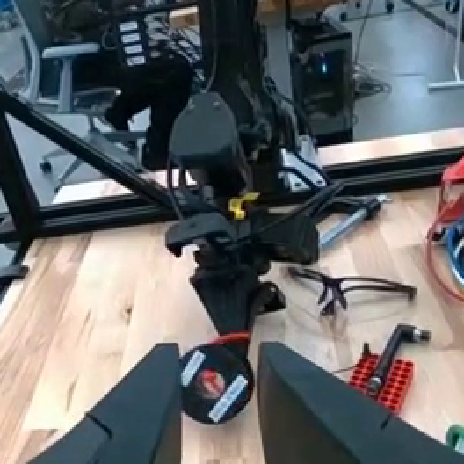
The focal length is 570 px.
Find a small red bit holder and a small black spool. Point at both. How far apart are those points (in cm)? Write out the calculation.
Small red bit holder: at (399, 384), depth ≈ 48.9 cm
Small black spool: at (217, 375), depth ≈ 49.3 cm
Gap across the image ≈ 15.7 cm
Depth gap = 49.3 − 48.9 = 0.4 cm
Distance = √(gap across the image² + depth gap²) = √(15.7² + 0.4²) = 15.7 cm
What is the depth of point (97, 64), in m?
2.48
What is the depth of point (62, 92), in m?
2.55
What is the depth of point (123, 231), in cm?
85.0
